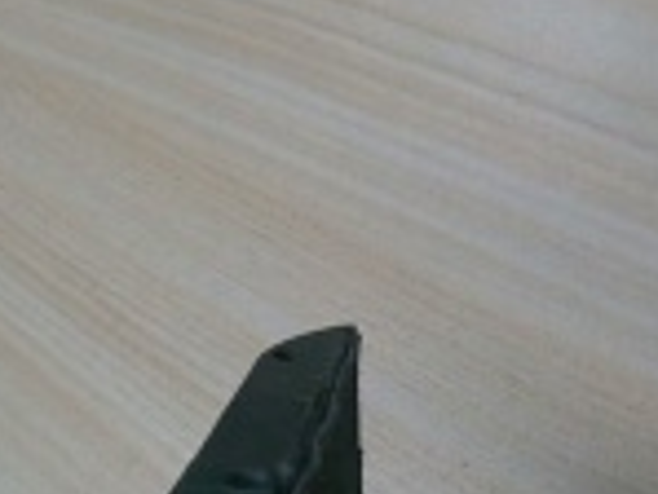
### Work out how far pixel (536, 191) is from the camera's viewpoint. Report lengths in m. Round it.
0.16 m.

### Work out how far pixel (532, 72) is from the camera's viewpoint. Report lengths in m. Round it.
0.17 m.

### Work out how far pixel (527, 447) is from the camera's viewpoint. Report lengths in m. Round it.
0.14 m.

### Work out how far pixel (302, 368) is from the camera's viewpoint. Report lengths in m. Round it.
0.09 m.

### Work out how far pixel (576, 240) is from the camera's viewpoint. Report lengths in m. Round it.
0.15 m.

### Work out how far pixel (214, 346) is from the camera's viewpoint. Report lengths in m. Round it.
0.18 m.

